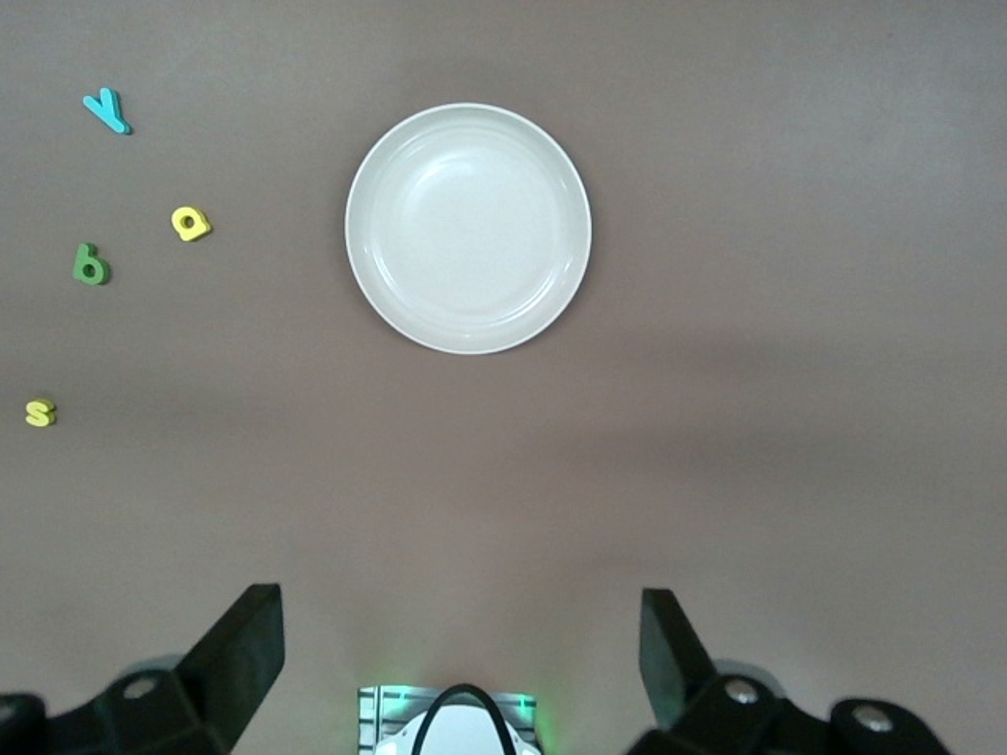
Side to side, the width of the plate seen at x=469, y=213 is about 7.8 inches.
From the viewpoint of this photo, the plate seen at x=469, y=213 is 19.9 inches away.
